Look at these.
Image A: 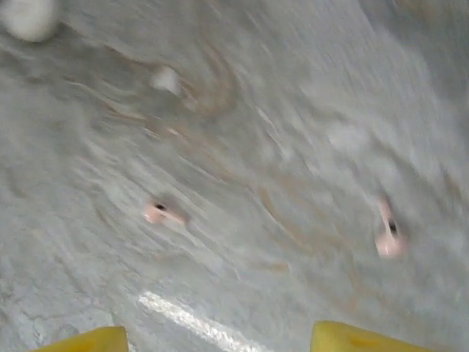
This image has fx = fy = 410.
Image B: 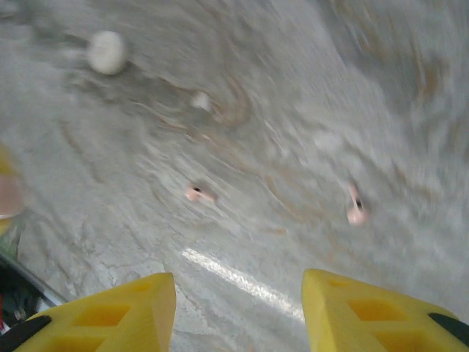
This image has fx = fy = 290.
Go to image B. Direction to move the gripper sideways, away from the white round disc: right.
